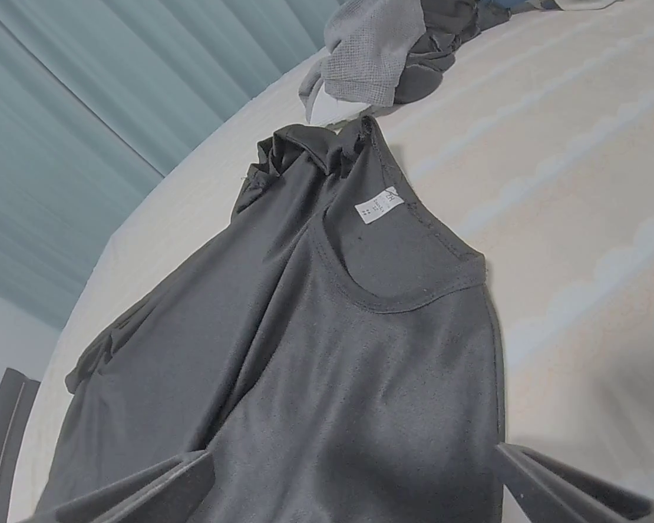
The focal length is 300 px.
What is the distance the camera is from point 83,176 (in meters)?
1.392

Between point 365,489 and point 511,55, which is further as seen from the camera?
point 511,55

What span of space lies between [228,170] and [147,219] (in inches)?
17.49

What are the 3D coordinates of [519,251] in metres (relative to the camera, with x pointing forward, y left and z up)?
(0.138, -0.097, 0.007)

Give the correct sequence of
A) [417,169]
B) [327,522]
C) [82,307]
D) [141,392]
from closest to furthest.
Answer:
[327,522]
[417,169]
[141,392]
[82,307]

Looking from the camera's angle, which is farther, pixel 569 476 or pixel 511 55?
pixel 511 55

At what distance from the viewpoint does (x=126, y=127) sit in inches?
52.00

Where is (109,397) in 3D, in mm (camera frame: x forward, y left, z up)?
(297, 262, -153)

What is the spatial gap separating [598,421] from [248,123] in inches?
33.84

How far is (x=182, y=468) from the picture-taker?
0.068 metres

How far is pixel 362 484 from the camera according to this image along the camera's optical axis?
108mm

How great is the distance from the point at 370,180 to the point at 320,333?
0.410 feet

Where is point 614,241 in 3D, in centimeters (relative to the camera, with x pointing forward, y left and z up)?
(11.0, -13.5, 1.4)

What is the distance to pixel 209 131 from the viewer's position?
1440 mm

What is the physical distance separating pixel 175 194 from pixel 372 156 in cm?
70.1

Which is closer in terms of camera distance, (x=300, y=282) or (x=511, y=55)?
(x=300, y=282)

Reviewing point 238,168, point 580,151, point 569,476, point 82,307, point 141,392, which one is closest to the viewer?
point 569,476

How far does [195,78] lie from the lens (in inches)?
50.25

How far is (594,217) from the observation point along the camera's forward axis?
0.403ft

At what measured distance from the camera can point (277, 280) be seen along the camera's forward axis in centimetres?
22.9

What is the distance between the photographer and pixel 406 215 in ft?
0.659

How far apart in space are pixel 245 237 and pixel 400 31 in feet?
0.946

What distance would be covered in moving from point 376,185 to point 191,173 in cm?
73.5
